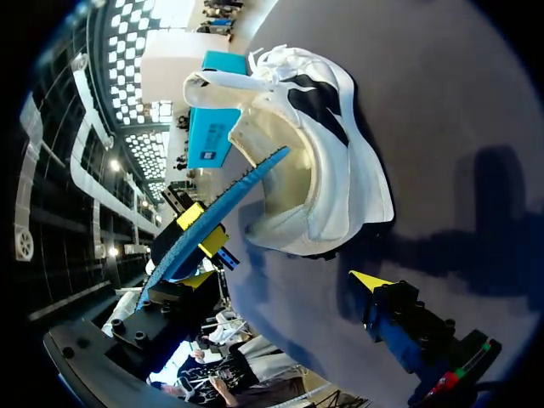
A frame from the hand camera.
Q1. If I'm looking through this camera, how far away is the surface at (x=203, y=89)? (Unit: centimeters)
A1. 13.9 centimeters

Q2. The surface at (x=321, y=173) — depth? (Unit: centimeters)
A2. 11.5 centimeters

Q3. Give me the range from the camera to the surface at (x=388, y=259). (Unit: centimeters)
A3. 15.2 centimeters

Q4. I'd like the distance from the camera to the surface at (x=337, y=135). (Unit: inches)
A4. 5.2 inches

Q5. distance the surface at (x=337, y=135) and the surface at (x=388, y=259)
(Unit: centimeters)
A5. 12.8 centimeters

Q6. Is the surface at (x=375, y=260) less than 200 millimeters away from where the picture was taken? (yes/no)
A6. Yes

